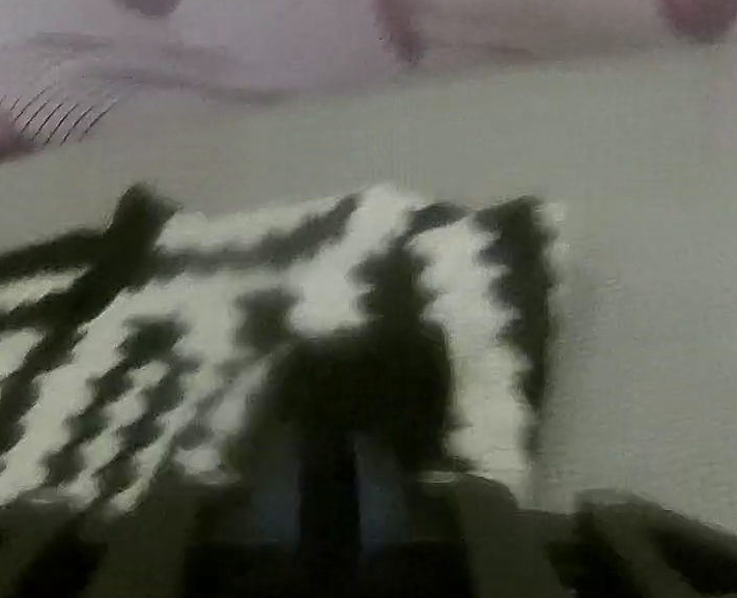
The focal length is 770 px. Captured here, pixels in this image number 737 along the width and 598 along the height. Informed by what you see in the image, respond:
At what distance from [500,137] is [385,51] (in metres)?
0.128

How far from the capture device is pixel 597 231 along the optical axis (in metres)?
0.239

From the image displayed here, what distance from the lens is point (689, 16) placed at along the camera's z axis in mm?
363

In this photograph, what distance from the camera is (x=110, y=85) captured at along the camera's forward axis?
0.422 m

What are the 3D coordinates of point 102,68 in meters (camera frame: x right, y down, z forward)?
(-0.155, -0.133, 0.415)

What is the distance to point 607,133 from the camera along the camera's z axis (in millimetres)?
287

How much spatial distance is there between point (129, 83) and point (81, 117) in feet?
0.125

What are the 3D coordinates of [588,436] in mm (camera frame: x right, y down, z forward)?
(53, 33, 177)

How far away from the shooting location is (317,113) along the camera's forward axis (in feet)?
1.172

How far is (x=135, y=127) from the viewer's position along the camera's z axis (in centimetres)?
40.4

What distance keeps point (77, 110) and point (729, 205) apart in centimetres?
36.2

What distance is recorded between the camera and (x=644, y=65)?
328 millimetres

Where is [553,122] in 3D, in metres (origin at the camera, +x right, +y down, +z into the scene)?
(0.076, -0.071, 0.303)

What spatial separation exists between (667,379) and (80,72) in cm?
37.0

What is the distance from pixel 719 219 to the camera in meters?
0.230

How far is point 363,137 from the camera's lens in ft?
1.071

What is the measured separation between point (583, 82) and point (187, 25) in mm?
216
